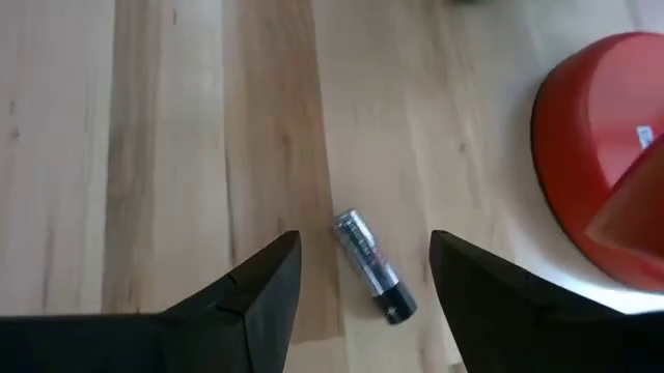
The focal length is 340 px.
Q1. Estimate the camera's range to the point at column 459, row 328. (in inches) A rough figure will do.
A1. 3 in

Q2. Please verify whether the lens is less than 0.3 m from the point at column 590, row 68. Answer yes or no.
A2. Yes

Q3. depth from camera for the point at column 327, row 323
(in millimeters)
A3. 138 mm

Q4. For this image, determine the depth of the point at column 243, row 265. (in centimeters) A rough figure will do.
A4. 8 cm

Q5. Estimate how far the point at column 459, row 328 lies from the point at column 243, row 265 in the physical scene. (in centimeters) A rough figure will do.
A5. 6 cm

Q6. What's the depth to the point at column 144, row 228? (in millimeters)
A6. 129 mm

